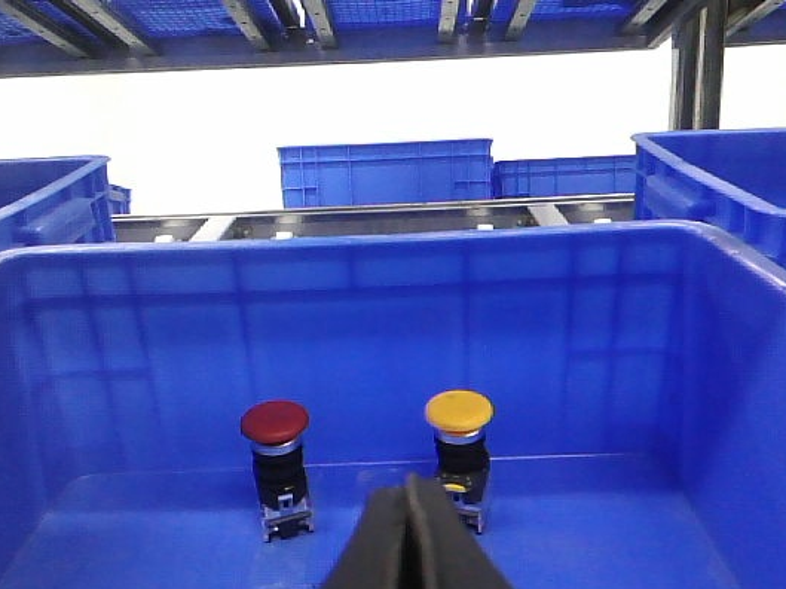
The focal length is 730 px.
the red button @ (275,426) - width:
38 mm.
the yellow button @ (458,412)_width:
38 mm.
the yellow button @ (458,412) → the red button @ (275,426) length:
103 mm.
